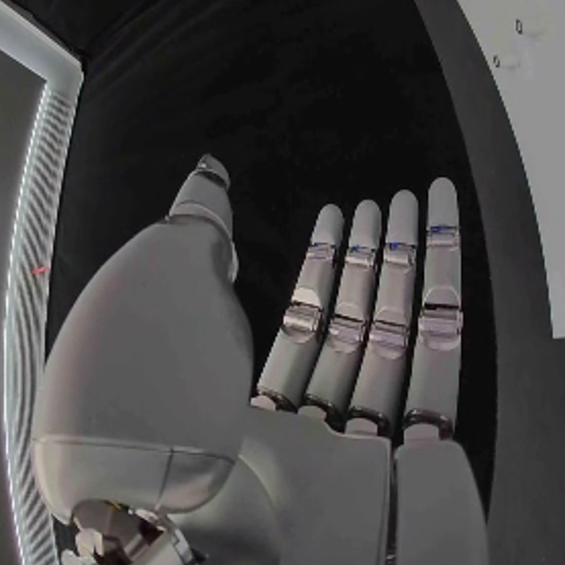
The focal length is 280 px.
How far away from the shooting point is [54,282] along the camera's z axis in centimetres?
99.7

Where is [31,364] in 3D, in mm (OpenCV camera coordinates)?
(-1131, 341, 913)

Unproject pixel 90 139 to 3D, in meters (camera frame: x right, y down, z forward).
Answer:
(-0.885, -0.525, 1.005)

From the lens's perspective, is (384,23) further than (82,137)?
No

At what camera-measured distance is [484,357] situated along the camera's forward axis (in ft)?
1.51

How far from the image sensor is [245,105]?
0.71m

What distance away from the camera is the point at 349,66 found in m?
0.61

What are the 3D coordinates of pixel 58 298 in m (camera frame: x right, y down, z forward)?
(-0.993, 0.083, 0.970)

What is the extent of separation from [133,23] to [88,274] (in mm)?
1058

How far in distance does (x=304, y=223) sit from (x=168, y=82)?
704mm

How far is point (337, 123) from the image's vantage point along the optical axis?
612mm

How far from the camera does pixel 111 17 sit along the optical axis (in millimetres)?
1015

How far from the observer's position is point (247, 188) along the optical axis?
68.1 cm

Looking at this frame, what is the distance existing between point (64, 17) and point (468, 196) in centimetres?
184.9

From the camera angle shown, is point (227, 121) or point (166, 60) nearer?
point (227, 121)

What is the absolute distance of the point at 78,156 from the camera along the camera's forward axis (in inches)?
40.67

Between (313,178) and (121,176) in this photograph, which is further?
(121,176)

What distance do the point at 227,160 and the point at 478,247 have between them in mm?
630

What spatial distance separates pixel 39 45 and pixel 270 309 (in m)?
1.63

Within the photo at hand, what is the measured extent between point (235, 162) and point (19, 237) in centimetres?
109.2

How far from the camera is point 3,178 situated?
79.0 cm
